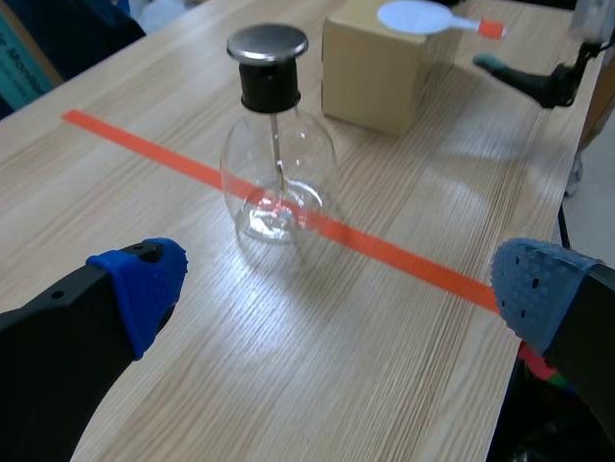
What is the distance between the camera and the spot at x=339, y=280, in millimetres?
roughly 305 mm

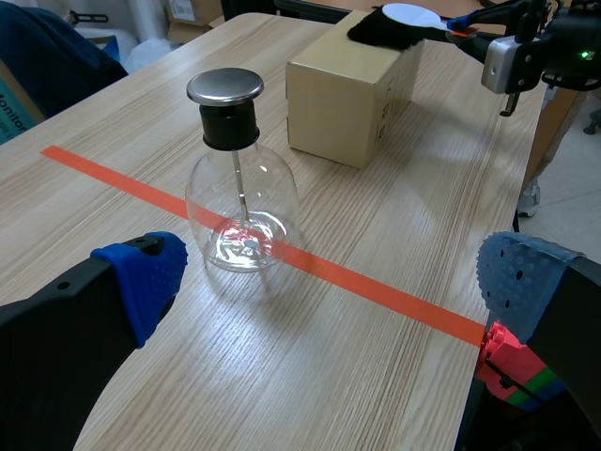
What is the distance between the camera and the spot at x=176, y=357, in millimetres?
roughly 275 mm

